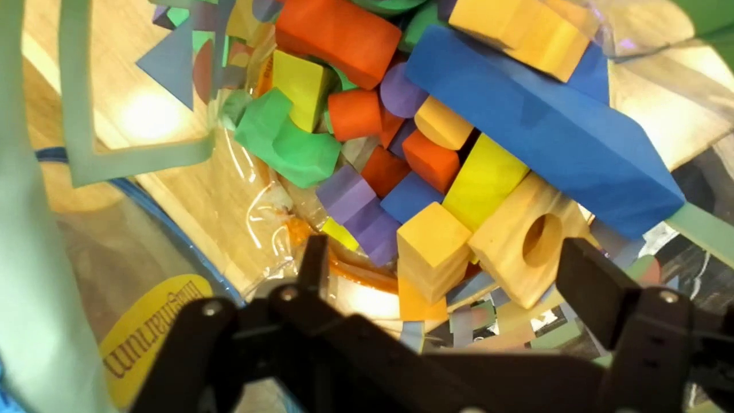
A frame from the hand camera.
Which one is closer up, the yellow-orange block located at (x=442, y=125) or the purple block located at (x=345, y=193)? Return JSON.
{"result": "yellow-orange block"}

Which one is closer up, the green block located at (x=299, y=152) or the long blue block located at (x=574, y=139)? Return JSON.
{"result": "long blue block"}

What's the overall length of the long blue block located at (x=574, y=139)? I need it in cm. Return JSON.
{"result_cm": 16.6}

